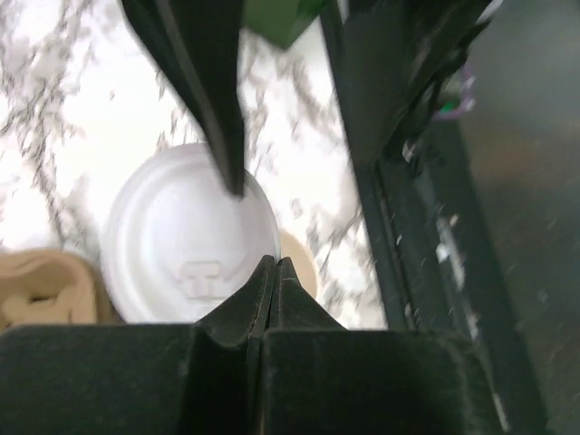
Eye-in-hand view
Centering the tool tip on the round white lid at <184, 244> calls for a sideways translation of 4.3 cm left.
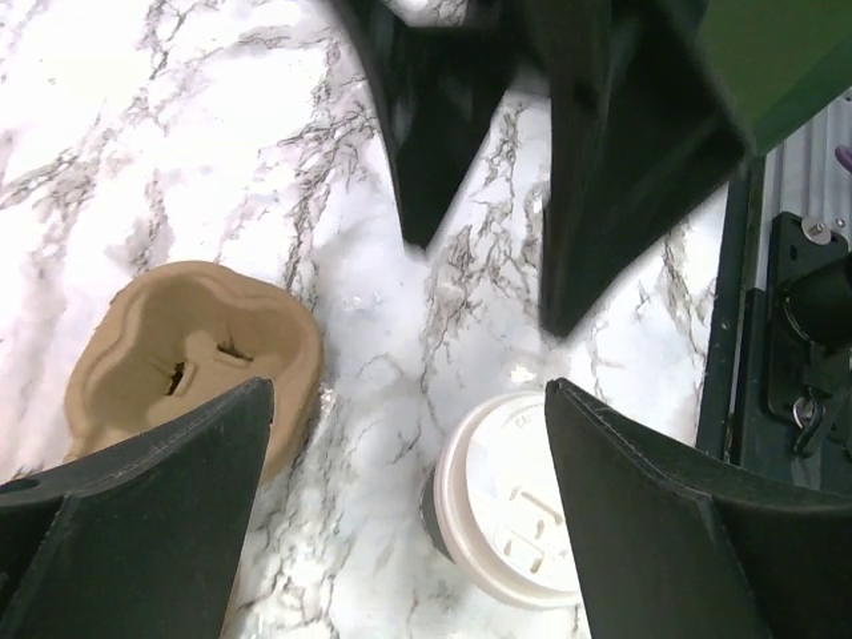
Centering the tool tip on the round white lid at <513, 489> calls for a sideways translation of 3.9 cm right.
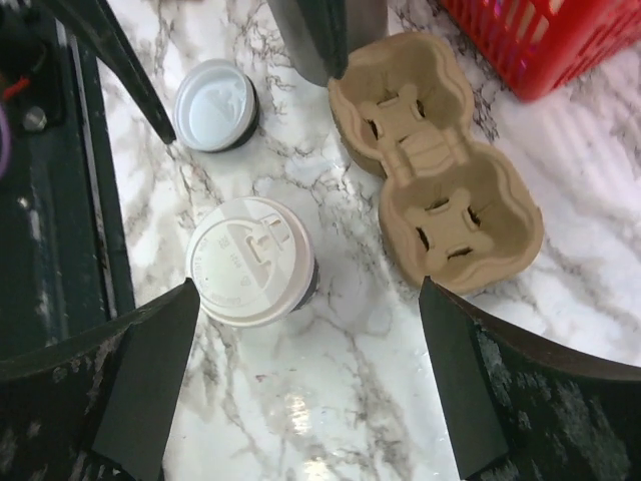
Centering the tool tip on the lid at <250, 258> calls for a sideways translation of 4.0 cm left.
